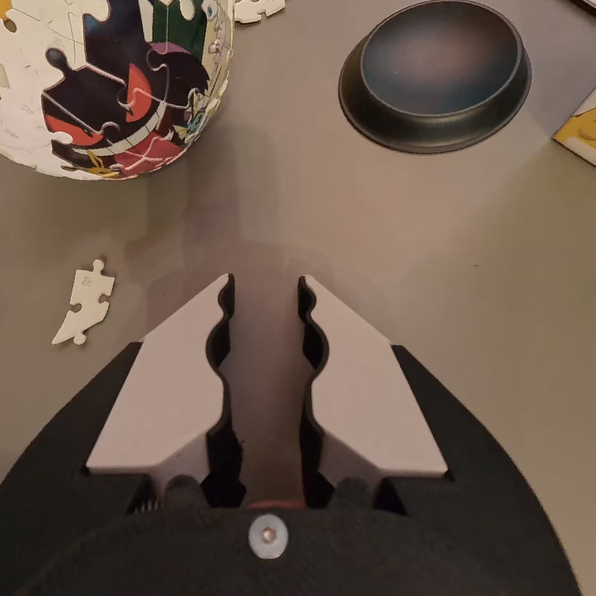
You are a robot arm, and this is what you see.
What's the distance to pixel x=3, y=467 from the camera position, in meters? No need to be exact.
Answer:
0.14 m.
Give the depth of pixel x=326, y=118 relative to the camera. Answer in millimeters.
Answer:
184 mm.
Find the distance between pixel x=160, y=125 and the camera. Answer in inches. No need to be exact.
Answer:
5 in.
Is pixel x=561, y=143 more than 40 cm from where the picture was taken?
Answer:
Nope.
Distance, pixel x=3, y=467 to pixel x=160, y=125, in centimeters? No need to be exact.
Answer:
17 cm.
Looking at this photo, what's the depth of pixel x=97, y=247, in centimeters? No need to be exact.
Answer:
17 cm.
